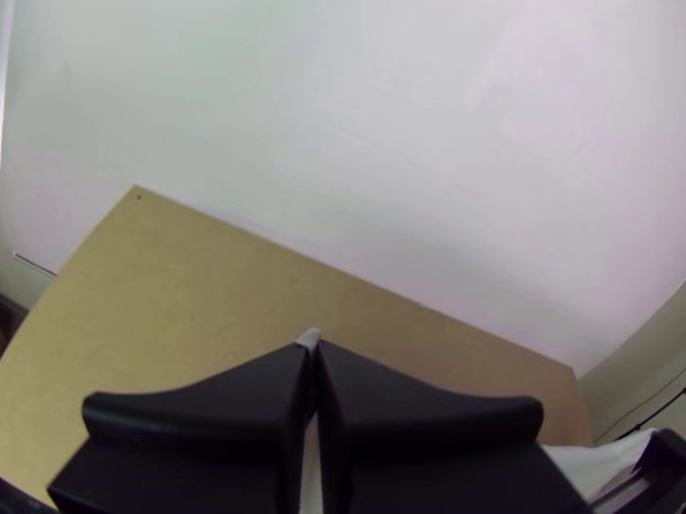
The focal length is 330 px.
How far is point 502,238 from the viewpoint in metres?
0.55

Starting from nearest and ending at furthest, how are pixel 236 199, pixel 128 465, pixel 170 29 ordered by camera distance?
1. pixel 128 465
2. pixel 170 29
3. pixel 236 199

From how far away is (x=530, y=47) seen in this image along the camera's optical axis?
0.34 m

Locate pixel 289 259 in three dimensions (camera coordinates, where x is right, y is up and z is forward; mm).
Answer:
(-86, -4, 526)

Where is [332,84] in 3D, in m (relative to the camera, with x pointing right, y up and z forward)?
(-0.009, 0.227, 0.391)

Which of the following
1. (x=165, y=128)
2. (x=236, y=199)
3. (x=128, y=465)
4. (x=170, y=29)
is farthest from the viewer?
(x=236, y=199)

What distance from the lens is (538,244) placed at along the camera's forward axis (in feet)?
1.83

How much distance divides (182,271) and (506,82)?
1.717 ft

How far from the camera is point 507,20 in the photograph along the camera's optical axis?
1.043 feet

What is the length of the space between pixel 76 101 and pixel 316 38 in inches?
15.68

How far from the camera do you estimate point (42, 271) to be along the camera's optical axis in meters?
0.58

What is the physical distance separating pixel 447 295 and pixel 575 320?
17.41 inches

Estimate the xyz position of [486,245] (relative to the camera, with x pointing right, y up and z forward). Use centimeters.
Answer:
(26.1, 2.2, 56.0)

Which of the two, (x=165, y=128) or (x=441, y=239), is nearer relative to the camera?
(x=165, y=128)

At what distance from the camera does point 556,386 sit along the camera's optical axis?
0.68 metres

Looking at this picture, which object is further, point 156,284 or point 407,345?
point 407,345

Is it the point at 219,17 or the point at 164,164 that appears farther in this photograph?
the point at 164,164

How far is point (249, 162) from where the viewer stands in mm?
459

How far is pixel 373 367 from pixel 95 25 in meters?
0.56

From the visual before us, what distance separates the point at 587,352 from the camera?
83.4cm

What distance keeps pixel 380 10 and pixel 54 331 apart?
0.54 m

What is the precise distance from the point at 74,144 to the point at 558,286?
3.326ft

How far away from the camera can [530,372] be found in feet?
2.17
